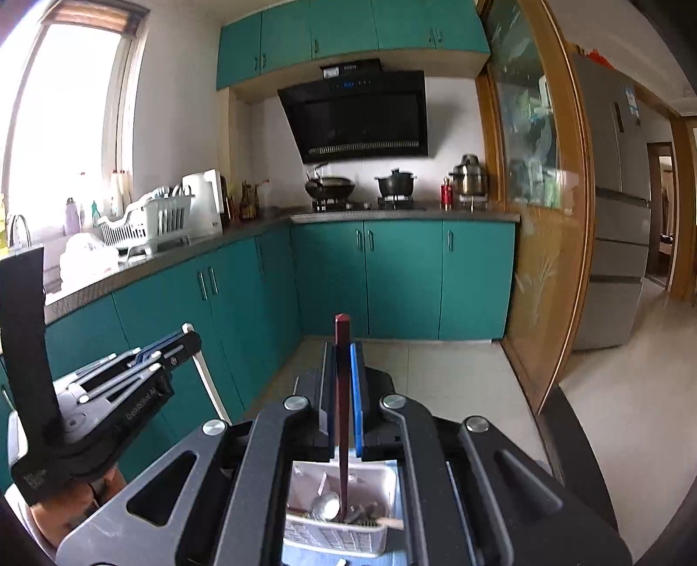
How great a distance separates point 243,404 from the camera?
1012 mm

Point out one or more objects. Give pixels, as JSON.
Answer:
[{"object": "dark red chopstick", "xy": [342, 392]}, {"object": "white basket", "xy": [336, 536]}]

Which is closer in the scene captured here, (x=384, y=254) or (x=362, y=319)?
(x=384, y=254)

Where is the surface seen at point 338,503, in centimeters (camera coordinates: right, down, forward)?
(-0.6, 19.9, 18.1)

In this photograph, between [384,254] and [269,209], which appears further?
[269,209]

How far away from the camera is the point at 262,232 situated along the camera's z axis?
46.97 inches

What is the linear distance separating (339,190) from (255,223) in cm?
55.2

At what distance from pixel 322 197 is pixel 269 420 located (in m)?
1.595

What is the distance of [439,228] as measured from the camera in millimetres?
1306

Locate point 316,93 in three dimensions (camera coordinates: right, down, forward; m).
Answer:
(-0.171, -1.152, 1.333)

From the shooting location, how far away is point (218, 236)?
896 millimetres

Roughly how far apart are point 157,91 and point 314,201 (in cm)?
121.9

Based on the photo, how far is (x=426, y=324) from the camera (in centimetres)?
149.2

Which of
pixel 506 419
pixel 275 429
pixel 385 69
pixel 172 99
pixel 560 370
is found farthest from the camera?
pixel 385 69

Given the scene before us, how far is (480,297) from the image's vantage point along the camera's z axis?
4.491ft

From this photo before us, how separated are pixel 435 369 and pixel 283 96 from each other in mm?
1824

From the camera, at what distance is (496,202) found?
1528mm

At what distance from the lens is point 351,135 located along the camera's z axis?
157.6cm
